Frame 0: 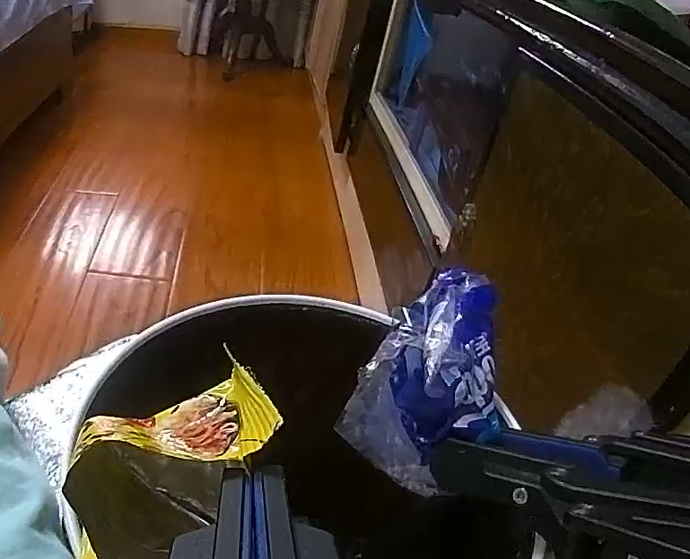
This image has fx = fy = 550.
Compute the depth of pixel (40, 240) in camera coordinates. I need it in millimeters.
From where the picture was taken, pixel (40, 240) is about 1001 millimetres away.
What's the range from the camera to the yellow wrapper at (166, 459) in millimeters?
The yellow wrapper at (166, 459) sits 112 millimetres from the camera.
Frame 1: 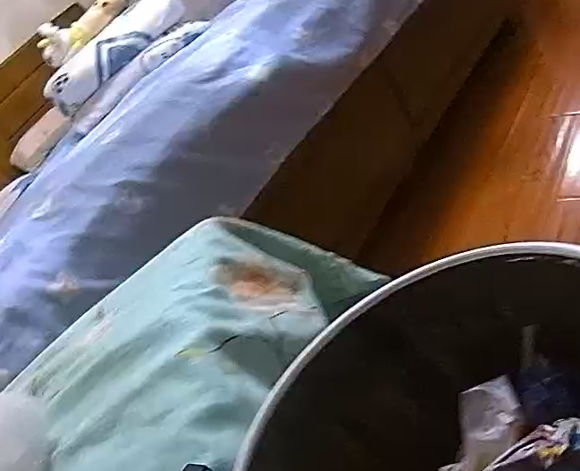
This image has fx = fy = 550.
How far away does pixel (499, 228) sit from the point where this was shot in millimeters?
Pixel (499, 228) lies at roughly 978 millimetres from the camera.
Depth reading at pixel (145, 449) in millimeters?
In this image, the depth of pixel (145, 449) is roughly 260 millimetres.
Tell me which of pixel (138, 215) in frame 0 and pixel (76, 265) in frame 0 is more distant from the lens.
Between pixel (138, 215) in frame 0 and pixel (76, 265) in frame 0, the object deeper in the scene is pixel (138, 215) in frame 0.
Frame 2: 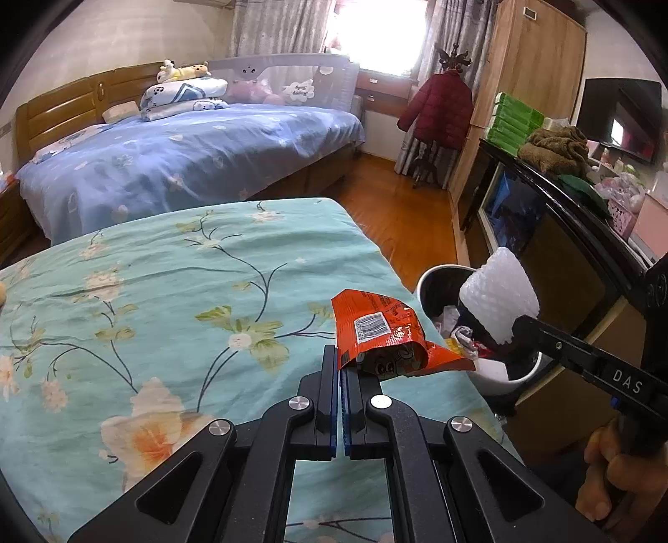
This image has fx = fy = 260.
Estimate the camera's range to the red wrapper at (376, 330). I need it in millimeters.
The depth of the red wrapper at (376, 330) is 122 millimetres.
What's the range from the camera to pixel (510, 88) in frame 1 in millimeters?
Pixel (510, 88) in frame 1 sits 1337 millimetres from the camera.
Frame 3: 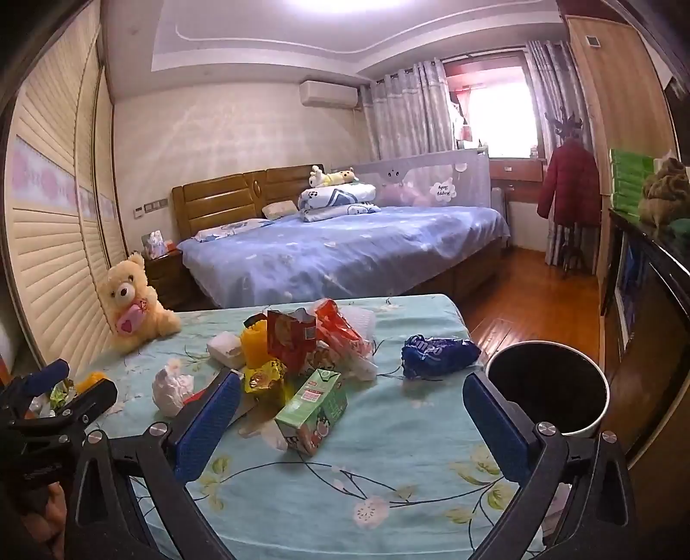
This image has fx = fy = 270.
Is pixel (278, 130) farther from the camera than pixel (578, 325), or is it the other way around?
In this photo, of pixel (278, 130) and pixel (578, 325), the more distant one is pixel (278, 130).
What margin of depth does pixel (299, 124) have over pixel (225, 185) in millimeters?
Behind pixel (225, 185), at a greater camera distance, sits pixel (299, 124), by 380 millimetres.
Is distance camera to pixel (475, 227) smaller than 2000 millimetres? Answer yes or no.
Yes.
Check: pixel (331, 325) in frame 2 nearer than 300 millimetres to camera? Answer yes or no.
Yes.
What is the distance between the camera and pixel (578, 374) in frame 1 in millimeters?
The scene depth at pixel (578, 374) in frame 1 is 231 millimetres.
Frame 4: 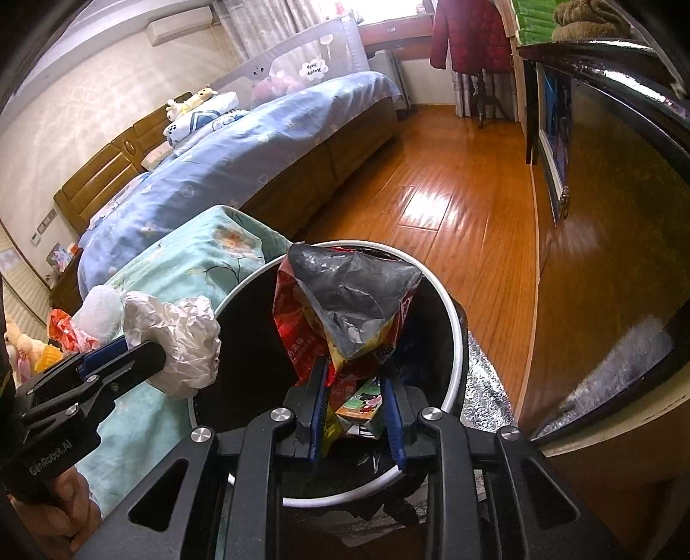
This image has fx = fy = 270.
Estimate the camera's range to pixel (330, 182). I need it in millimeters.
The z-distance from the camera to pixel (330, 182) is 1109 millimetres.
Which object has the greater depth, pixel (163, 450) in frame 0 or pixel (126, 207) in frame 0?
Measured from the camera, the farther of pixel (163, 450) in frame 0 and pixel (126, 207) in frame 0 is pixel (126, 207) in frame 0.
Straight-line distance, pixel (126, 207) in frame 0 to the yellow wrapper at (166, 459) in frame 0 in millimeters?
The estimated distance from the yellow wrapper at (166, 459) in frame 0 to pixel (126, 207) in frame 0 is 1161 millimetres.
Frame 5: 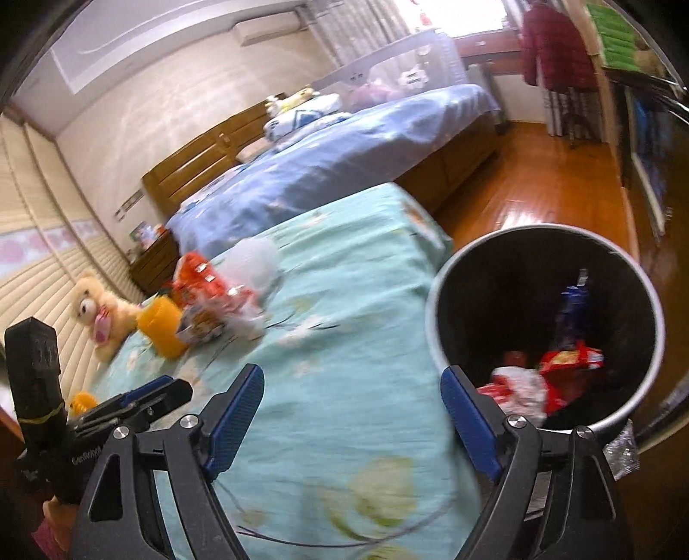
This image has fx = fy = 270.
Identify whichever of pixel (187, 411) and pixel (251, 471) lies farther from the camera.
Given pixel (187, 411) and pixel (251, 471), the farther one from the lens is pixel (187, 411).
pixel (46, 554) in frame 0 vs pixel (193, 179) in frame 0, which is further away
For pixel (46, 554) in frame 0 versus pixel (193, 179) in frame 0, the deeper object is pixel (193, 179) in frame 0.
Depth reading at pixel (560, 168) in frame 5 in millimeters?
Pixel (560, 168) in frame 5 has a depth from the camera of 1052 millimetres.
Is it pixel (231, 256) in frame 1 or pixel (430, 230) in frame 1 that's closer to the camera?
Of pixel (430, 230) in frame 1 and pixel (231, 256) in frame 1, the one nearer the lens is pixel (231, 256) in frame 1.
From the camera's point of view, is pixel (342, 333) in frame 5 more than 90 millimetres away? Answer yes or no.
Yes.
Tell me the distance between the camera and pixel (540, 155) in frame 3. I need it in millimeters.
Judging by eye, pixel (540, 155) in frame 3 is 1806 millimetres from the camera.
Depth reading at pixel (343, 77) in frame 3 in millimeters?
Along the camera's viewing axis, pixel (343, 77) in frame 3 is 2465 millimetres out.
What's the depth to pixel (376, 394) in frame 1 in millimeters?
The camera's distance to pixel (376, 394) in frame 1 comes out to 268 millimetres.
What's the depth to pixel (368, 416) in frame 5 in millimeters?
In camera coordinates, pixel (368, 416) in frame 5 has a depth of 144 millimetres.
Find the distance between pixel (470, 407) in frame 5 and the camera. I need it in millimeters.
Judging by eye, pixel (470, 407) in frame 5 is 83 millimetres from the camera.
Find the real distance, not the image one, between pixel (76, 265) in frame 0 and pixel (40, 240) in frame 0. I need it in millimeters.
The direct distance between pixel (76, 265) in frame 0 and pixel (40, 240) in frame 0 works out to 117 millimetres.
